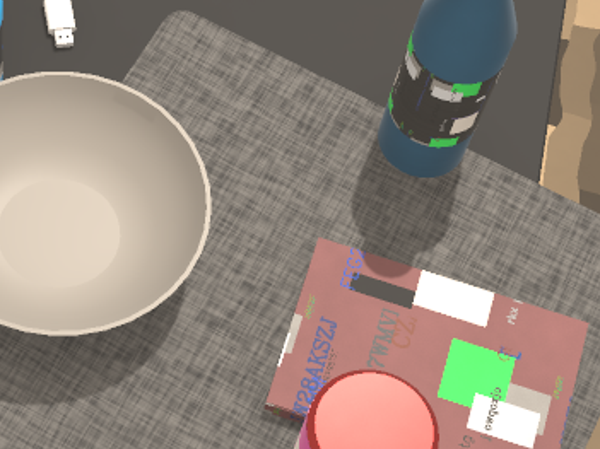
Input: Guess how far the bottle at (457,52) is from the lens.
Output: roughly 107.7 centimetres
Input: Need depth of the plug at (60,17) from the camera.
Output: roughly 121.2 centimetres
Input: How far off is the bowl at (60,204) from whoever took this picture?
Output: roughly 114.7 centimetres
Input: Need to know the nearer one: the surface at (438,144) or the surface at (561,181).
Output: the surface at (438,144)
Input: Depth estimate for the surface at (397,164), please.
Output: roughly 119.8 centimetres
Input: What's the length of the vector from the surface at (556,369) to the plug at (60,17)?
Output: roughly 40.6 centimetres
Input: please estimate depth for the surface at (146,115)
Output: roughly 114.5 centimetres
